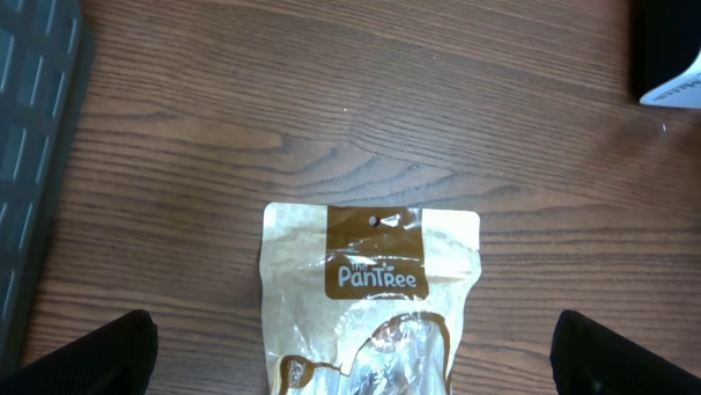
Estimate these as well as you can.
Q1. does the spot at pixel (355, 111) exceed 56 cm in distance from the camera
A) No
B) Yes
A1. A)

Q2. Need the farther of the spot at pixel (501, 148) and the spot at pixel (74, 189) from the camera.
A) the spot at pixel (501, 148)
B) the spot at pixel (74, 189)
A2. A)

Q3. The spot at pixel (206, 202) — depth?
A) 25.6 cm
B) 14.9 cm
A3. A)

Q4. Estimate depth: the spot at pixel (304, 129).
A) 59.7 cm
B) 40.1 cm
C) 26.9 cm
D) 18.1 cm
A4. C)

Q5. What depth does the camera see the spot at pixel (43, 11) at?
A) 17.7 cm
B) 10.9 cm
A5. A)

